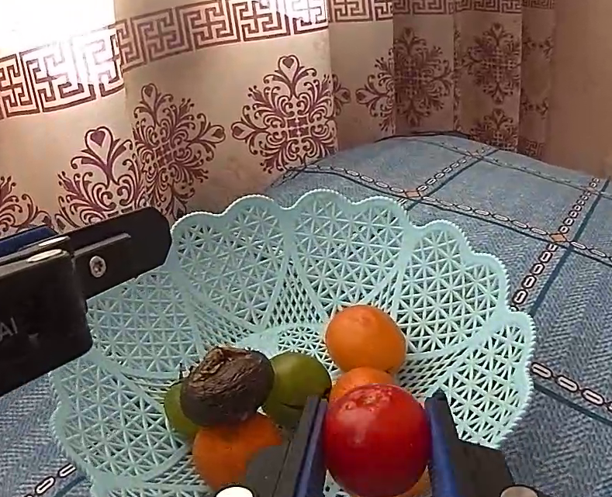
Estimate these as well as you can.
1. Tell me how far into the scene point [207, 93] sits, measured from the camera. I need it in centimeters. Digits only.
47.8
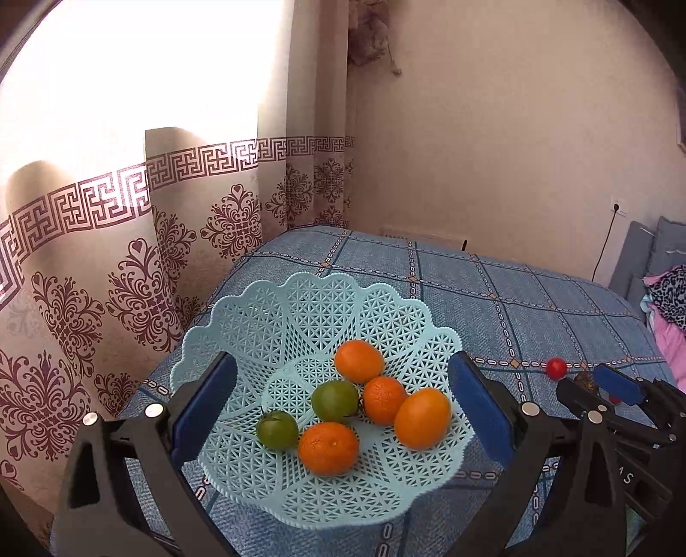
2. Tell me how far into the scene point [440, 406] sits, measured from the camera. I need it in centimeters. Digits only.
14.6
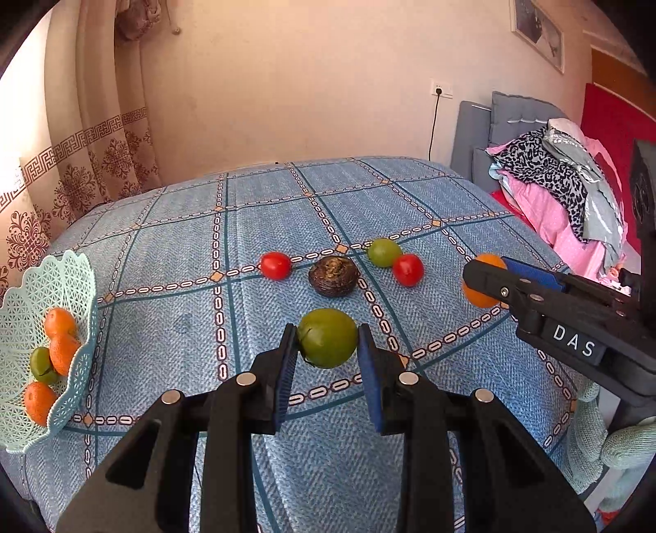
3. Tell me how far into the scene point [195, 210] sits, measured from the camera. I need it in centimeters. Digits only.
31.3
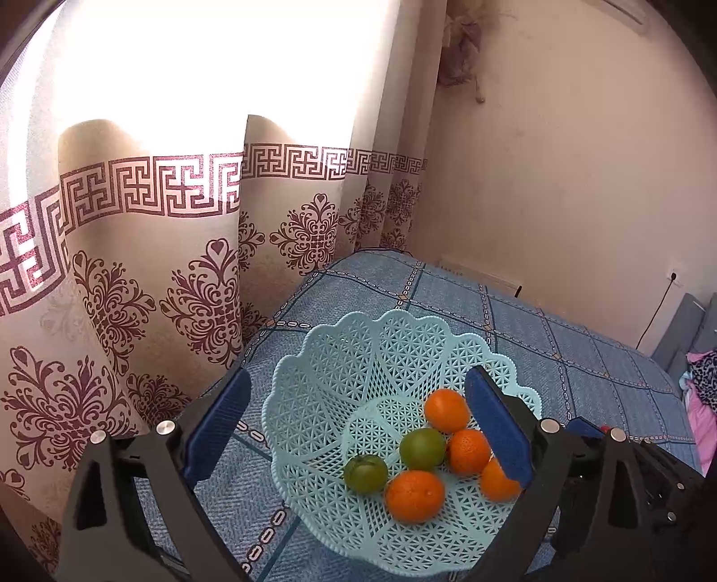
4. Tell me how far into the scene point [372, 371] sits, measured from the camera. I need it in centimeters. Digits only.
24.2
